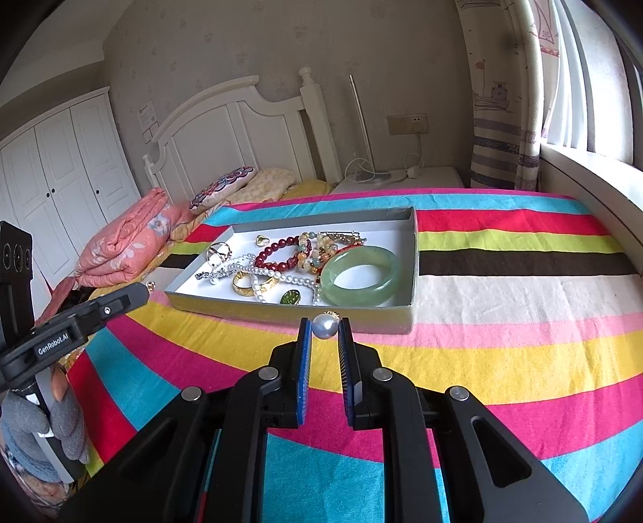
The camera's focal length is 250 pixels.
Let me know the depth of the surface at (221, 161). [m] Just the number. 1.258
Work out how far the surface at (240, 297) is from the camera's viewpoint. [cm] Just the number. 26.4
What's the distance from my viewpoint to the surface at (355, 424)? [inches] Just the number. 2.5
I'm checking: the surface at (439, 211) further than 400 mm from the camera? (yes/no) No.
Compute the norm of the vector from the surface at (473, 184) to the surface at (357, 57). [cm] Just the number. 70.0
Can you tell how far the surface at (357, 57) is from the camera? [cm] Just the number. 75.2
